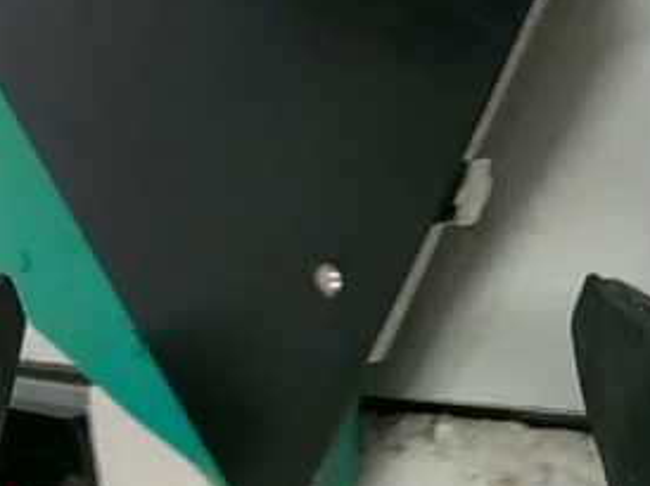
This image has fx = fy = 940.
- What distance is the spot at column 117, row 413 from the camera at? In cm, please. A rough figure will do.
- ~33 centimetres
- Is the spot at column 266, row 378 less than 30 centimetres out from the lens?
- Yes
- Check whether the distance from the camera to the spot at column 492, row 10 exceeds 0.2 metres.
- No
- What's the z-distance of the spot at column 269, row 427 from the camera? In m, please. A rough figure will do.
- ~0.22 metres
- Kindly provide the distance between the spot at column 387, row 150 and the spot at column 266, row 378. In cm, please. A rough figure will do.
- ~7 centimetres
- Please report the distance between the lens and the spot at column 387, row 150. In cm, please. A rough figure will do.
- ~18 centimetres
